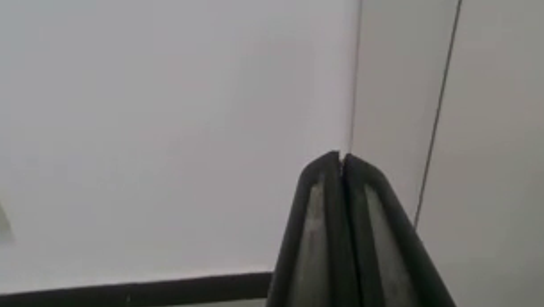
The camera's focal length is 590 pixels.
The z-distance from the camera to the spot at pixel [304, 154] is 33.4 inches.
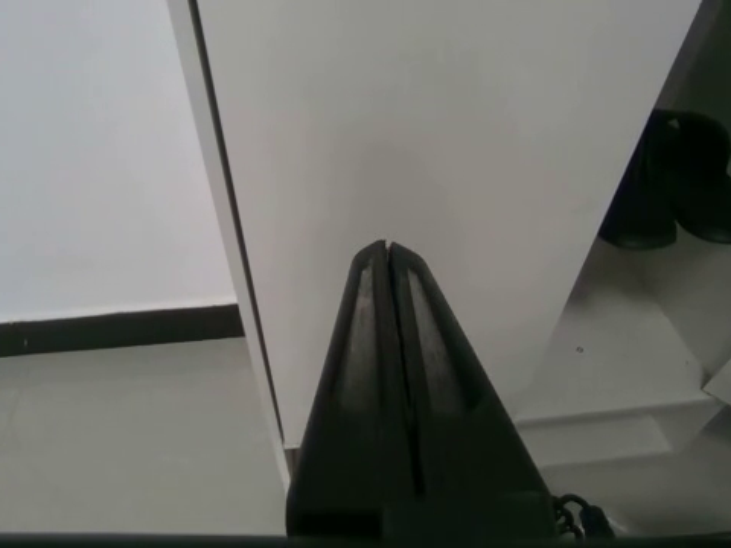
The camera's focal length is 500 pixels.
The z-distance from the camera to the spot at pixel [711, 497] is 25.0 inches.
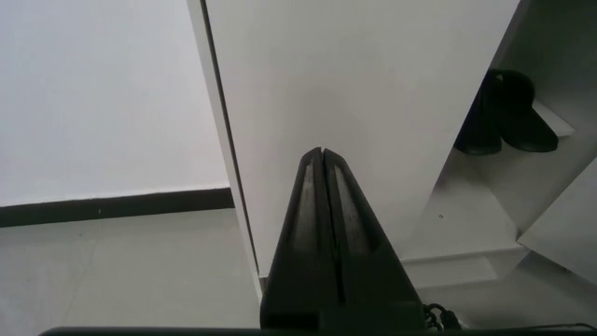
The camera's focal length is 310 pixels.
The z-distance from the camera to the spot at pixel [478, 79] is 11.0 inches.
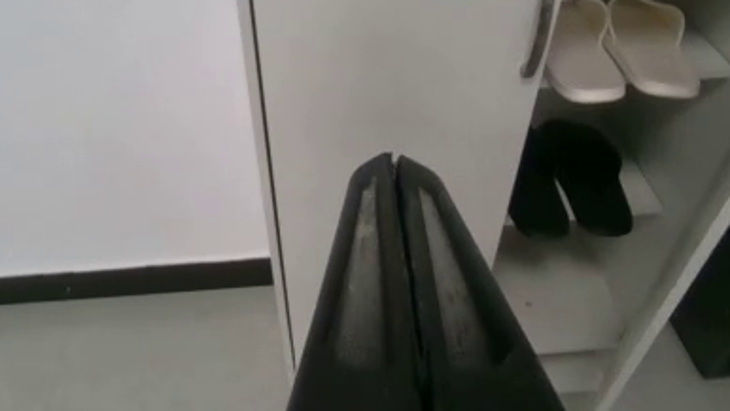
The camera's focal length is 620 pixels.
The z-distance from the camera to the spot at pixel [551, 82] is 24.8 inches.
